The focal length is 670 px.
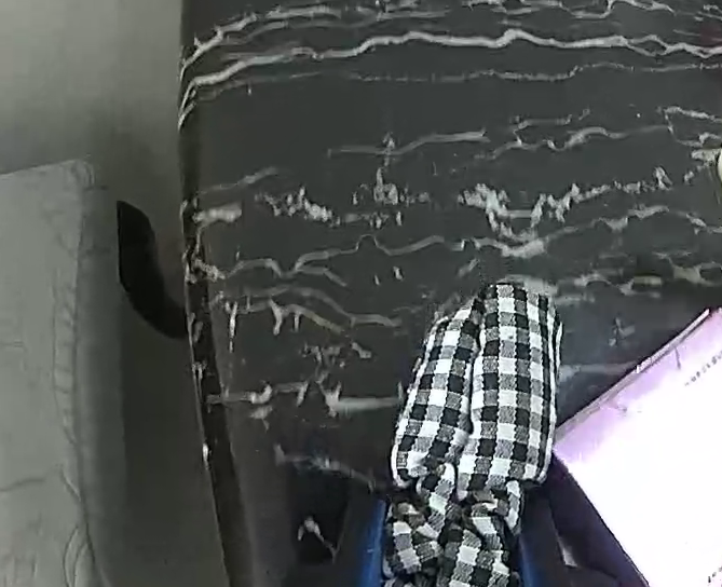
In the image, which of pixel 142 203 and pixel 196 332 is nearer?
pixel 196 332

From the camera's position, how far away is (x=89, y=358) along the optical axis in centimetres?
44.6

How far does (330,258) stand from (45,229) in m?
0.40

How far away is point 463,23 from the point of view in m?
0.17

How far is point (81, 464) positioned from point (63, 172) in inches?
8.96

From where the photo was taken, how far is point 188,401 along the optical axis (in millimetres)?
861

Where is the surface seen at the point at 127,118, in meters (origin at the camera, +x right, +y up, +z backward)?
(-0.216, 0.161, -0.568)

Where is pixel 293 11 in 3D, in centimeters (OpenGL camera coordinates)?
(-2.0, 7.8, -17.1)

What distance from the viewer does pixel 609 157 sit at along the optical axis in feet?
0.51

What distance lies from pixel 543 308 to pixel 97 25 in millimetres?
460

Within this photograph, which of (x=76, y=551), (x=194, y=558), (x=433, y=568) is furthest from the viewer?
(x=194, y=558)

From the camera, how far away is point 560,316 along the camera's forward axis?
0.14m

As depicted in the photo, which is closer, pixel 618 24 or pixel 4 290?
pixel 618 24

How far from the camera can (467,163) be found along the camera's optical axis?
6.05 inches

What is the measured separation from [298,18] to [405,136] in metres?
0.05

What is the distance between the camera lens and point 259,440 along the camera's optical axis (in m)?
0.13

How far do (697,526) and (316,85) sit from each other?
133mm

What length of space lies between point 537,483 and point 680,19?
0.15m

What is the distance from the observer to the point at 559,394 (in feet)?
0.44

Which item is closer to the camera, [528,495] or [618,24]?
[528,495]

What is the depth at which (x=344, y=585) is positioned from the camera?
0.09m

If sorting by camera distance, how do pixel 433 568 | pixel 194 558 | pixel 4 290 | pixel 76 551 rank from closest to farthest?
1. pixel 433 568
2. pixel 76 551
3. pixel 4 290
4. pixel 194 558

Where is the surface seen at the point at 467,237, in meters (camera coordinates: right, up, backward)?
(0.024, 0.013, -0.147)
